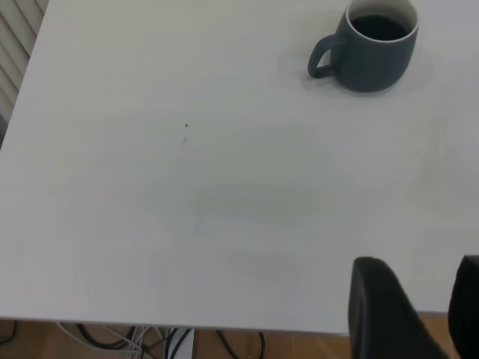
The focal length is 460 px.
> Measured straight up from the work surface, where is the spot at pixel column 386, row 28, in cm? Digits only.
3.8
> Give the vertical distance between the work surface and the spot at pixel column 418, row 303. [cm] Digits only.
0.0
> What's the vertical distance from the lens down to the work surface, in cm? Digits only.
46.4
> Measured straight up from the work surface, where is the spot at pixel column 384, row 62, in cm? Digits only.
5.2
